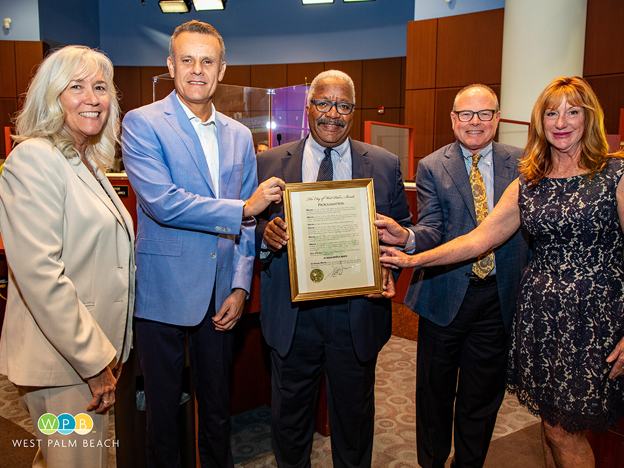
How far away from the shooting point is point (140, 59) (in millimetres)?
11545

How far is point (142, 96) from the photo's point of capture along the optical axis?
11504mm

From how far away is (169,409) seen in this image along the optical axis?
1828 mm

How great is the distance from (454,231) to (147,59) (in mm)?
11346

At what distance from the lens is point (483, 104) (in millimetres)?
2144

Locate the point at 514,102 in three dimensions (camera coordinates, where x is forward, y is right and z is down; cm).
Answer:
(643, 284, -184)

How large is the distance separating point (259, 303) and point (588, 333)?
1516 millimetres

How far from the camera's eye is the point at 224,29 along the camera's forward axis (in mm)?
11263

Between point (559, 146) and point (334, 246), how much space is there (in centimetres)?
92

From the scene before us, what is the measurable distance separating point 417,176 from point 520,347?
94 centimetres

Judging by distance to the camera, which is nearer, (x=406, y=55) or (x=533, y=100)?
(x=533, y=100)

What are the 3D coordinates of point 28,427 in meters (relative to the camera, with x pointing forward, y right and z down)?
(2.98, -1.79, 1.23)

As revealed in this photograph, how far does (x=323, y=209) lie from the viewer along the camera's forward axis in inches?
69.1

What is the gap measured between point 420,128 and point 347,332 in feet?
24.3

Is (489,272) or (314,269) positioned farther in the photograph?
(489,272)

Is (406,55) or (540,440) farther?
(406,55)

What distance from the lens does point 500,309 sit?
6.85 feet

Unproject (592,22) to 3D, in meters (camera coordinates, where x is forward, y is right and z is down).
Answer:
(6.58, 4.05, -3.05)

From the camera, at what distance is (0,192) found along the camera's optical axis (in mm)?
1385

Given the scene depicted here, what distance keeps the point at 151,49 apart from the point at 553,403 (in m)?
12.1

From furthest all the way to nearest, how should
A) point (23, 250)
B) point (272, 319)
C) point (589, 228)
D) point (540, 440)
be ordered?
point (540, 440)
point (272, 319)
point (589, 228)
point (23, 250)

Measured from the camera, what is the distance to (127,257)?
1.61m

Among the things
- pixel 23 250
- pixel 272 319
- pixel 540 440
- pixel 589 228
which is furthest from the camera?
pixel 540 440
